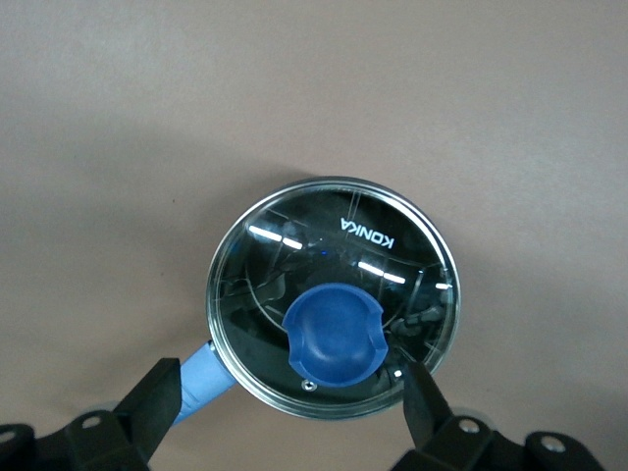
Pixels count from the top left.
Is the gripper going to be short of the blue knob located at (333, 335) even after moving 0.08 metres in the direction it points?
No.
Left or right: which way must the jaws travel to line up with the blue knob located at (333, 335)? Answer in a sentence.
To reach the blue knob located at (333, 335), the hand has to go right.
